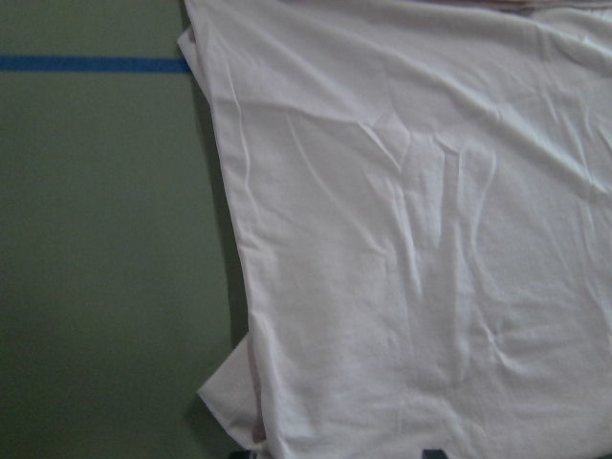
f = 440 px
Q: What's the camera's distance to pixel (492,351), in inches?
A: 9.5 in.
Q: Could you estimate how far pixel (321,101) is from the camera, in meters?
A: 0.261 m.
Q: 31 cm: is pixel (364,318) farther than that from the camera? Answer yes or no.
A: No.
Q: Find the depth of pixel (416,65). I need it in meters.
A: 0.283 m.
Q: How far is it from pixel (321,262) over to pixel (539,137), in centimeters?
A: 17.0 cm.
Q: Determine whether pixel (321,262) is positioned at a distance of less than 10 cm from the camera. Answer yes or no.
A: No.
